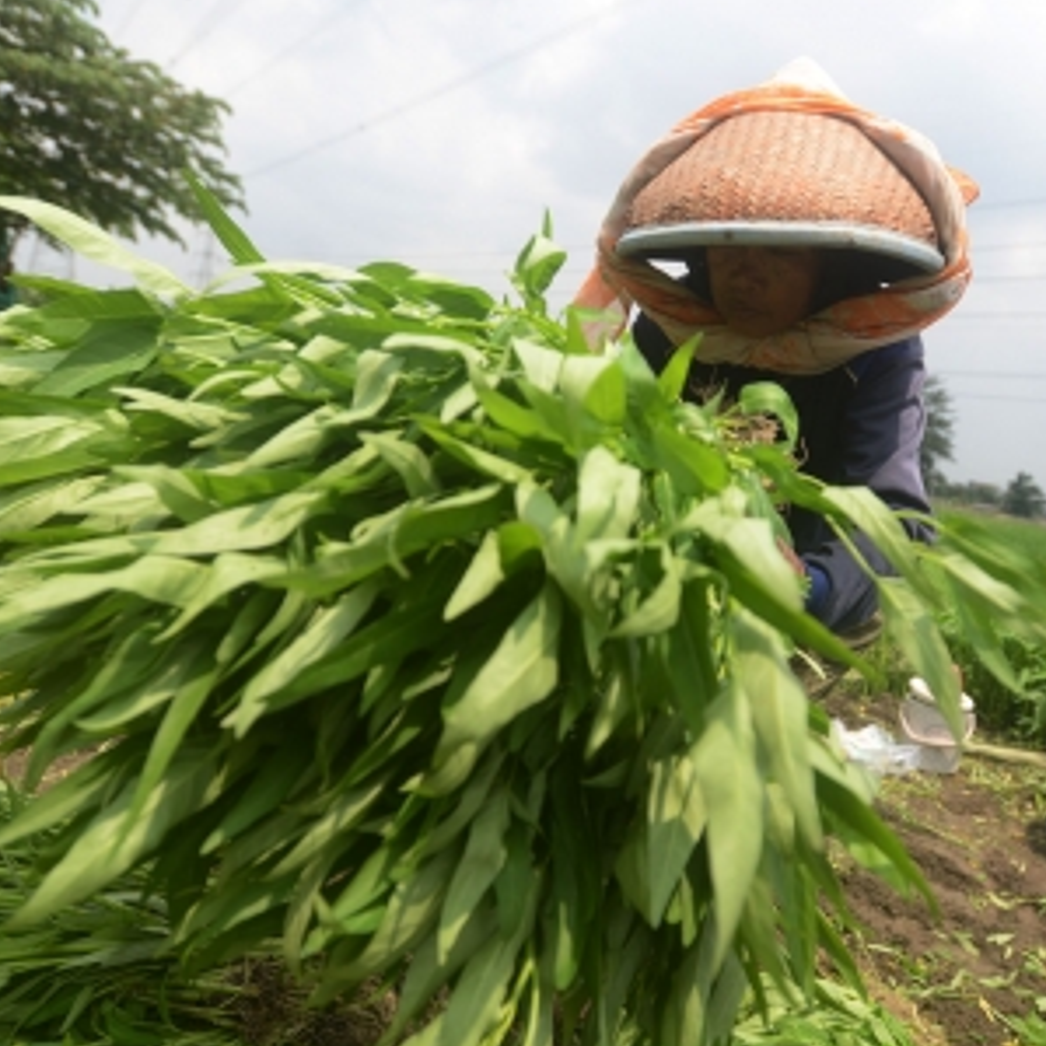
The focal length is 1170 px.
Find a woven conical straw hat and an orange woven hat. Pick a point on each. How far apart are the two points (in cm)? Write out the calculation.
Woven conical straw hat: pixel (785, 194), depth ~ 122.6 cm
Orange woven hat: pixel (788, 204), depth ~ 122.4 cm
Offset in the image plane ~ 1.2 cm
Depth offset = 122.6 - 122.4 = 0.2 cm
Total distance = sqrt(offset in the image plane**2 + depth offset**2) = sqrt(1.2**2 + 0.2**2) = 1.2 cm
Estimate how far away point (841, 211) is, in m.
1.23
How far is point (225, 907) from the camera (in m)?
0.84
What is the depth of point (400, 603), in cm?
81.2
